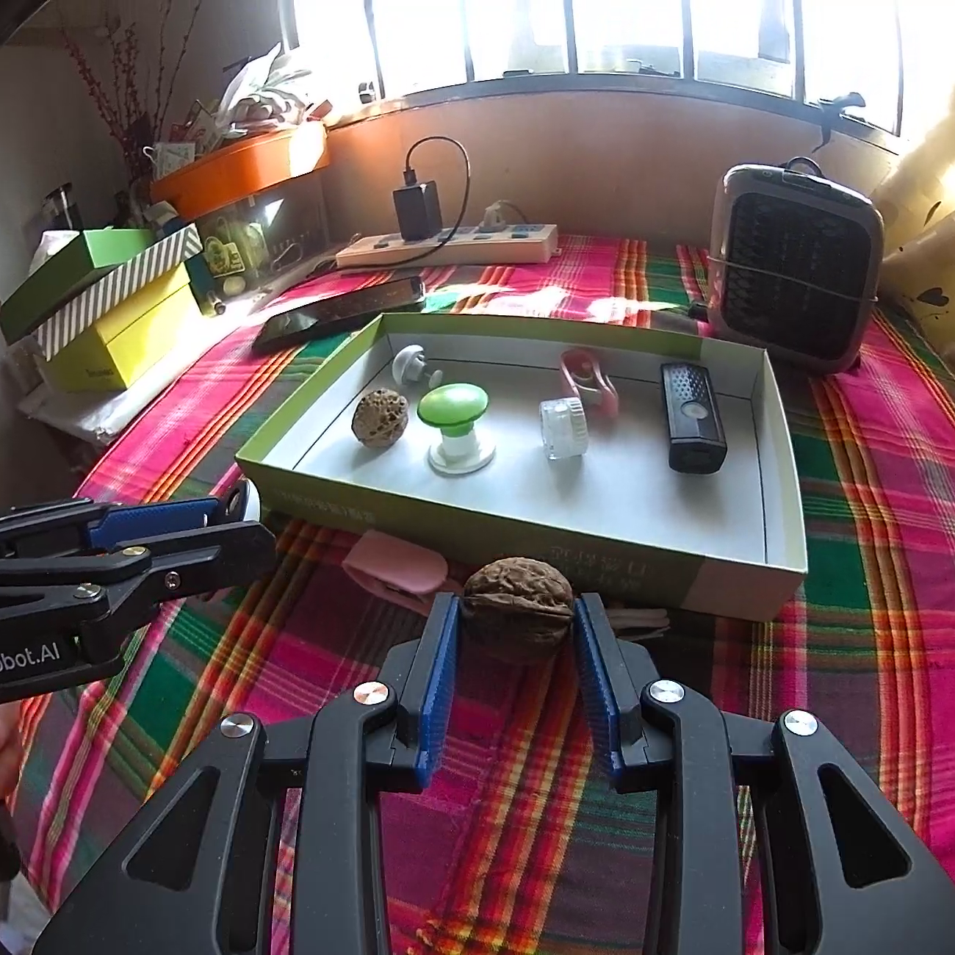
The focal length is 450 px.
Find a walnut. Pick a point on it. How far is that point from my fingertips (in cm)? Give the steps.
Where the fingertips would meet: at (516, 617), depth: about 12.9 cm
Walnut: at (517, 604), depth: about 10.7 cm
Ahead = object depth - fingertip depth = 10.7 - 12.9 = -2.2 cm
Right of the fingertips: about 0.0 cm
Down from the fingertips: about -1.0 cm
Straight-line distance = sqrt(ahead^2 + right^2 + down^2) = sqrt((-2.2)^2 + 0.0^2 + (-1.0)^2) = 2.4 cm
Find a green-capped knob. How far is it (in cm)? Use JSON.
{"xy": [456, 405], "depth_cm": 19.9}
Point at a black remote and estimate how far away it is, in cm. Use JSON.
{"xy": [693, 416], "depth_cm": 19.6}
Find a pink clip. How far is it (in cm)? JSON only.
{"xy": [582, 379], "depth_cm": 23.5}
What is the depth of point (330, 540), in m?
0.196
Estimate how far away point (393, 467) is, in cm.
22.1
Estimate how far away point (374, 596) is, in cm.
17.4
